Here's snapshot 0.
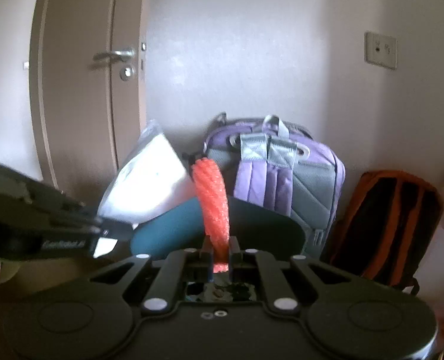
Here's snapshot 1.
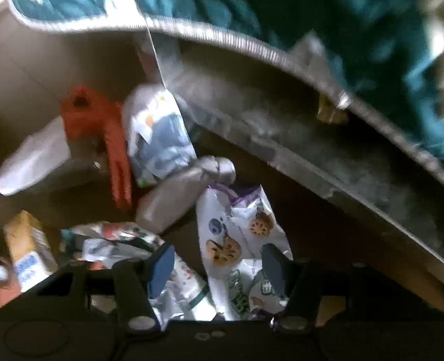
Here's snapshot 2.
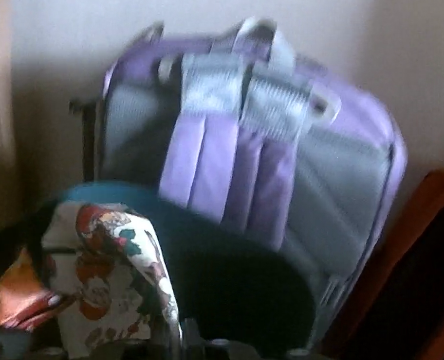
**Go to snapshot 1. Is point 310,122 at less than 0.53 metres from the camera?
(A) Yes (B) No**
(A) Yes

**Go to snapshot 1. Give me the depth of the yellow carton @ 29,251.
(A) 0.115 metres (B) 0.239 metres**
(B) 0.239 metres

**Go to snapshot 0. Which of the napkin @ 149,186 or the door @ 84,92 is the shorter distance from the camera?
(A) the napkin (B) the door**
(A) the napkin

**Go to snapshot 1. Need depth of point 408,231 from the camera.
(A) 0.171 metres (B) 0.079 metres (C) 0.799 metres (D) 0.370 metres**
(A) 0.171 metres

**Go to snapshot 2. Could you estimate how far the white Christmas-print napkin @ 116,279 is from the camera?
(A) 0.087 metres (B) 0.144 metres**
(B) 0.144 metres

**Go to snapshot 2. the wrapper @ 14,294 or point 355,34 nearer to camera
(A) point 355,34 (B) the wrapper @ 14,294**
(B) the wrapper @ 14,294

